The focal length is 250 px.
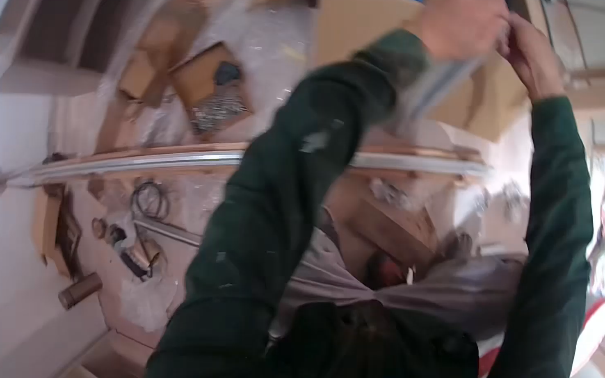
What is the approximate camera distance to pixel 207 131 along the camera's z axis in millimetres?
646

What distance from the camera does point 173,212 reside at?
71.7cm

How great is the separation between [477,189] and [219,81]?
2.500 feet

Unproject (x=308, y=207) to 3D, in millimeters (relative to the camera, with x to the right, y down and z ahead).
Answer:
(6, 18, 246)

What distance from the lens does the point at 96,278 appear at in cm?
77.5

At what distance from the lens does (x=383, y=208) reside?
63.7 centimetres

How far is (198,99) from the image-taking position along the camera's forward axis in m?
0.632

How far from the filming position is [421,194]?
598 mm

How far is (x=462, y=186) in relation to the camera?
582mm

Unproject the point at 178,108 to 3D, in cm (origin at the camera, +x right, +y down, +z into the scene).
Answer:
(-35.6, -23.6, 64.1)

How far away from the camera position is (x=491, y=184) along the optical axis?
571 mm

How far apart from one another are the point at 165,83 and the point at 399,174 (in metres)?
0.654

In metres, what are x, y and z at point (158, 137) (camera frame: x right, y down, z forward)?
(-0.420, -0.158, 0.647)

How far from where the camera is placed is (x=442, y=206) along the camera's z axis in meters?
0.596

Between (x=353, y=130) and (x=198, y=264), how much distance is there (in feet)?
0.635
